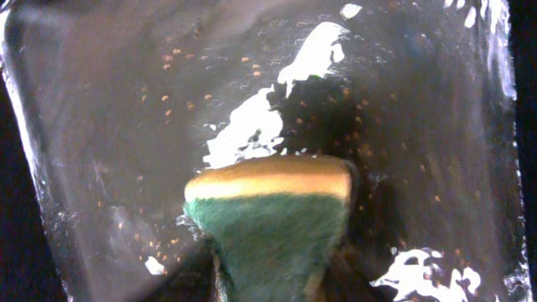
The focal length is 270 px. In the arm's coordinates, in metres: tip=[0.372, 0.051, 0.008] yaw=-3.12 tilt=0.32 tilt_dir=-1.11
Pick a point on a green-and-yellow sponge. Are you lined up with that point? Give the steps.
Green-and-yellow sponge: at (268, 219)
Going straight down, the gripper lands at: (265, 249)
Offset right in the picture ≈ 0.003 m
Offset up in the picture ≈ 0.018 m
Picture right, in the arm's axes = (cos(yaw), sin(yaw)) = (cos(-3.12), sin(-3.12)) = (-1.000, -0.022)
Picture up, in the arm's axes = (-sin(yaw), cos(yaw)) = (0.022, -1.000)
Move = offset right × picture right + offset up × picture up = 0.003 × (-1.000, -0.022) + 0.018 × (0.022, -1.000) = (-0.003, -0.018) m
Goal = tip + move = (0.372, 0.051) + (-0.003, -0.018) = (0.369, 0.033) m
Distance to move = √((-0.003)² + (-0.018)²) = 0.018 m
Lined up (within 0.02 m)? 0.018 < 0.02, so yes
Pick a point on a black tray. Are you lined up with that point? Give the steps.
Black tray: at (126, 126)
Going straight down, the gripper lands at: (265, 249)
Offset right in the picture ≈ -0.058 m
Offset up in the picture ≈ 0.041 m
Picture right, in the arm's axes = (cos(yaw), sin(yaw)) = (cos(-3.12), sin(-3.12)) = (-1.000, -0.022)
Picture up, in the arm's axes = (-sin(yaw), cos(yaw)) = (0.022, -1.000)
Move = offset right × picture right + offset up × picture up = -0.058 × (-1.000, -0.022) + 0.041 × (0.022, -1.000) = (0.059, -0.040) m
Goal = tip + move = (0.372, 0.051) + (0.059, -0.040) = (0.431, 0.011) m
Distance to move = √(0.059² + (-0.040)²) = 0.071 m
Lined up (within 0.02 m)? 0.071 ≥ 0.02, so no
